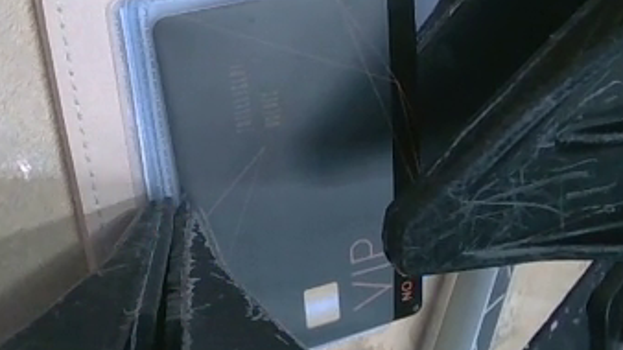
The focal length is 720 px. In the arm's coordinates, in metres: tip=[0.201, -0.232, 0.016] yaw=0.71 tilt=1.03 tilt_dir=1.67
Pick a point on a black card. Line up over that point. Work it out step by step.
Black card: pixel (266, 126)
Where the gripper would land: (150, 216)
Offset right in the image ≈ 0.016 m
Offset up in the image ≈ 0.019 m
Image right, in the arm's axes = (cos(yaw), sin(yaw)) = (cos(0.71), sin(0.71)) = (0.758, 0.652)
Image up, in the arm's axes = (-sin(yaw), cos(yaw)) = (-0.652, 0.758)
Move = offset right × image right + offset up × image up = 0.016 × (0.758, 0.652) + 0.019 × (-0.652, 0.758) = (0.000, 0.025) m
New position = tip + move = (0.201, -0.232) + (0.000, 0.025) = (0.201, -0.207) m
Length of the move = √(0.000² + 0.025²) = 0.025 m
Lined up already (within 0.02 m)? 0.025 ≥ 0.02, so no
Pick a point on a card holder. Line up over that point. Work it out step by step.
Card holder: pixel (94, 70)
Where the gripper would land: (150, 216)
Offset right in the image ≈ -0.016 m
Offset up in the image ≈ 0.031 m
Image right, in the arm's axes = (cos(yaw), sin(yaw)) = (cos(0.71), sin(0.71)) = (0.758, 0.652)
Image up, in the arm's axes = (-sin(yaw), cos(yaw)) = (-0.652, 0.758)
Move = offset right × image right + offset up × image up = -0.016 × (0.758, 0.652) + 0.031 × (-0.652, 0.758) = (-0.032, 0.013) m
New position = tip + move = (0.201, -0.232) + (-0.032, 0.013) = (0.169, -0.219) m
Length of the move = √((-0.032)² + 0.013²) = 0.035 m
Lined up already (within 0.02 m)? 0.035 ≥ 0.02, so no
